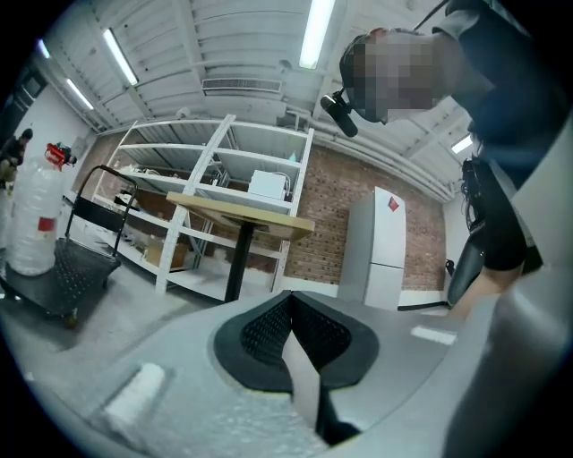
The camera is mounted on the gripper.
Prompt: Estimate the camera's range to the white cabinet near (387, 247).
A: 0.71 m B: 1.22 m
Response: B

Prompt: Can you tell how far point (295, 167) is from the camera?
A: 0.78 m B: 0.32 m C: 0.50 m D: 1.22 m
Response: D

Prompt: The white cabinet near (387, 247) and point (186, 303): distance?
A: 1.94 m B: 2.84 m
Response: A

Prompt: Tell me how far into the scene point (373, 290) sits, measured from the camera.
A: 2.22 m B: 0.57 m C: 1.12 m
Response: C

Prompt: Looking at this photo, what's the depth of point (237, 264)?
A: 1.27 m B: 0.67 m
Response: B

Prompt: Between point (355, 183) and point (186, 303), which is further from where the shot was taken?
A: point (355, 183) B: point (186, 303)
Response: A

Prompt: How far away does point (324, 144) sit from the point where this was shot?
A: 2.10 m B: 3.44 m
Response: A

